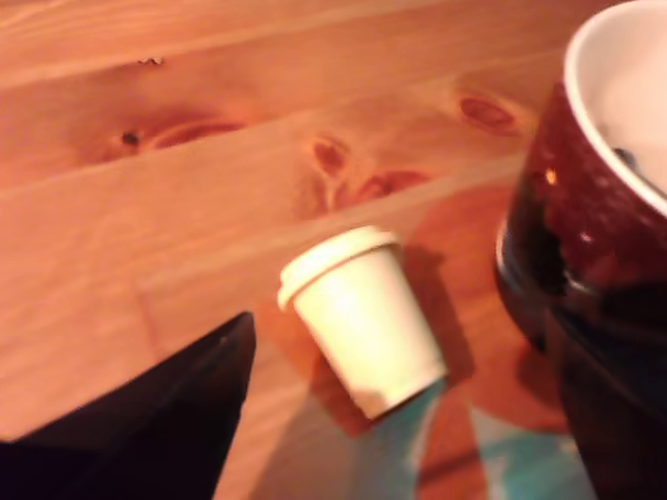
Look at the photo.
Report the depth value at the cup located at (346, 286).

Depth: 5.6 inches.

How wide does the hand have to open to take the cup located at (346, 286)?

Close to 1.1 inches.

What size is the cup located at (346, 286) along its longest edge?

I'd put the cup located at (346, 286) at 1.7 inches.

